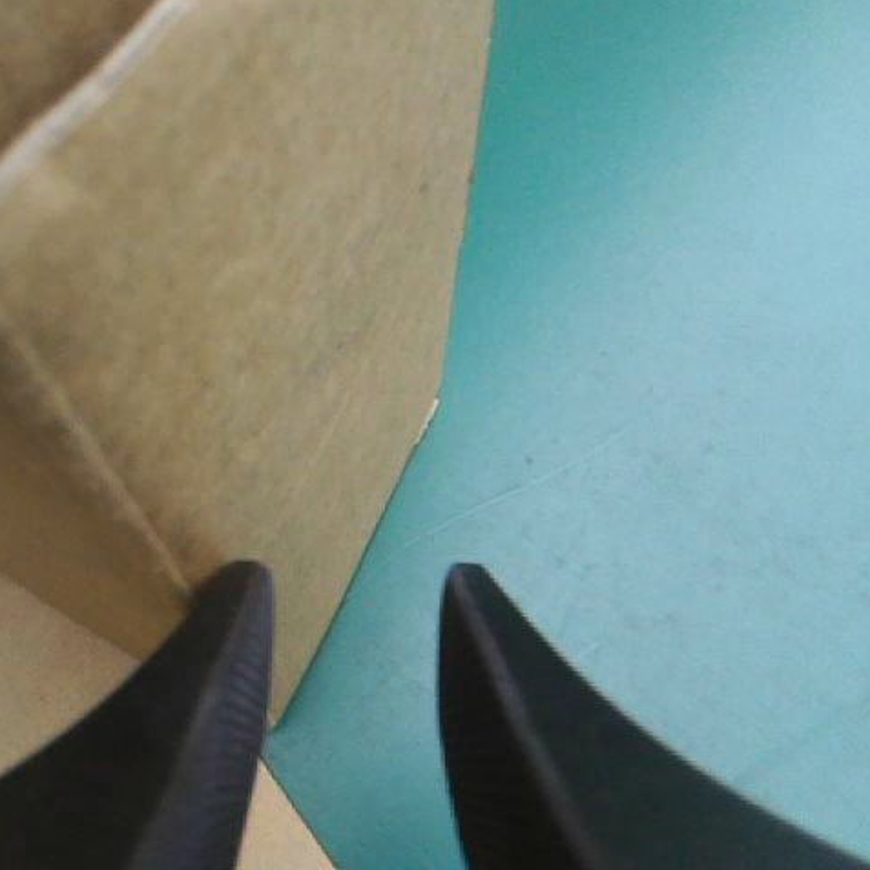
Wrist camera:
From the tips of the fingers, how far is it to the teal-green cover at (x=677, y=360)?
Answer:
16.3 cm
